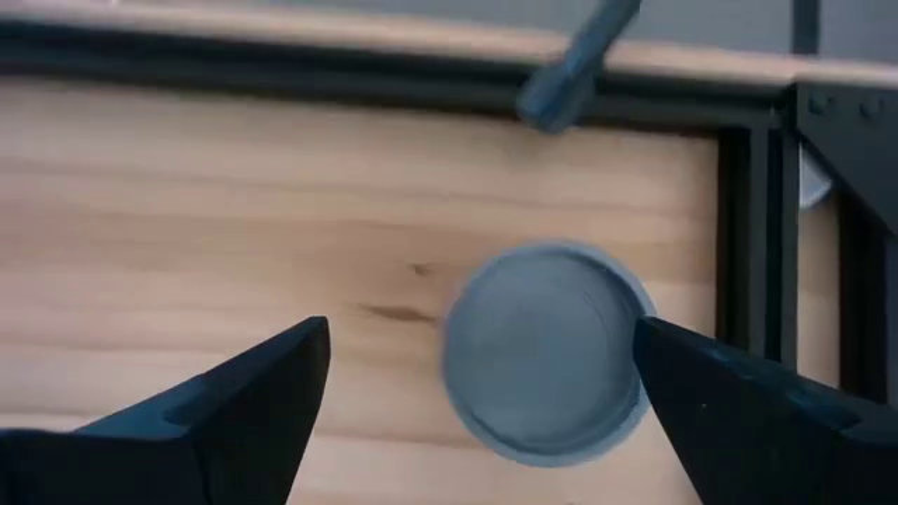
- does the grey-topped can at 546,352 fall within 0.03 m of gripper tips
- No.
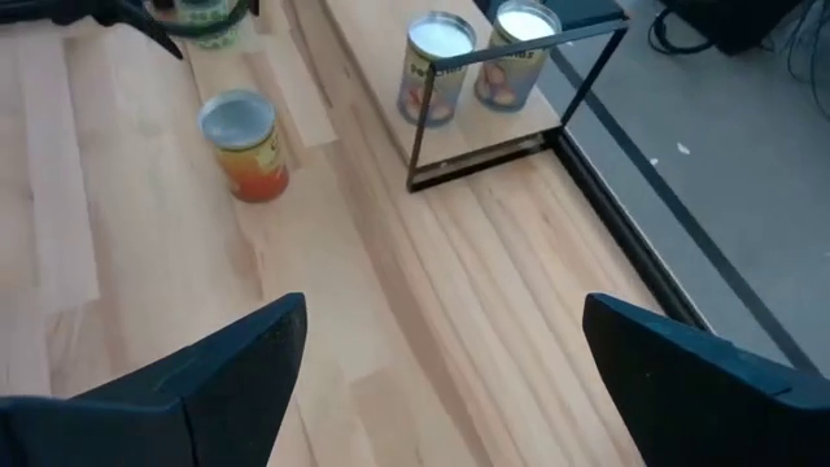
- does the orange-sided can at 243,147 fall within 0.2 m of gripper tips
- No.
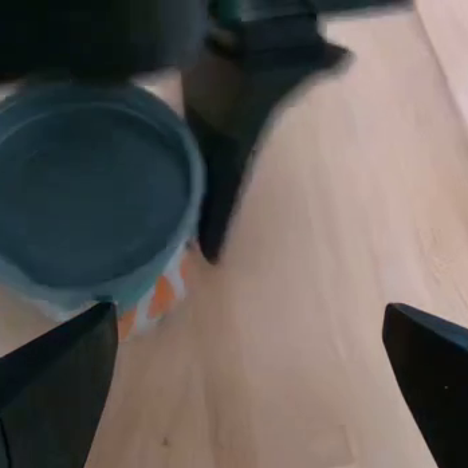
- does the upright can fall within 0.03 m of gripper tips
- No.
